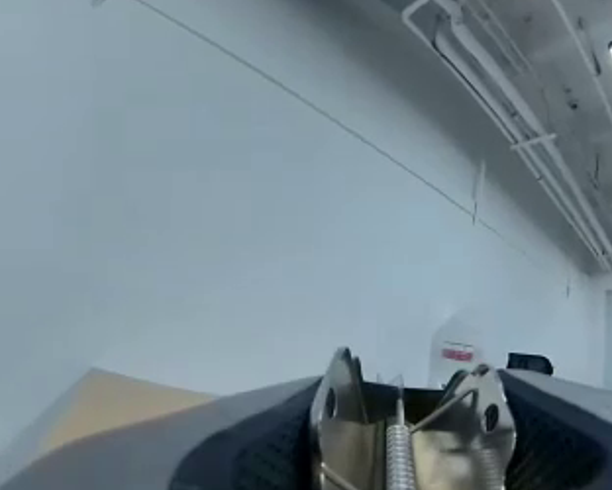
**Question:** What is the true 3D distance from the spot at (x=481, y=59) to the spot at (x=469, y=206)?
1: 6.2 ft 2: 3.7 ft
**Answer:** 2

**Question:** Give me the depth of the spot at (x=469, y=206).
1: 4.8 ft 2: 6.7 ft
**Answer:** 2

**Question:** Who's closer to the camera, the spot at (x=426, y=132) or the spot at (x=283, y=114)?
1: the spot at (x=426, y=132) 2: the spot at (x=283, y=114)
**Answer:** 2

**Question:** Guess how far the spot at (x=597, y=187) is from the lens.
1: 14.8 ft 2: 8.1 ft 3: 27.2 ft
**Answer:** 2

**Question:** Calculate the distance from the spot at (x=426, y=132) to the spot at (x=377, y=216).
1: 4.5 ft 2: 2.8 ft 3: 7.2 ft 4: 1.7 ft
**Answer:** 2

**Question:** What's the camera depth reading for the spot at (x=377, y=216)?
1: 2.5 ft 2: 1.2 ft 3: 0.6 ft 4: 5.3 ft
**Answer:** 4

**Question:** What's the camera's distance to the spot at (x=403, y=271)?
1: 9.6 ft 2: 5.5 ft
**Answer:** 2

**Question:** Depth to the spot at (x=481, y=59), please.
1: 16.7 ft 2: 10.8 ft 3: 7.0 ft 4: 4.5 ft
**Answer:** 4

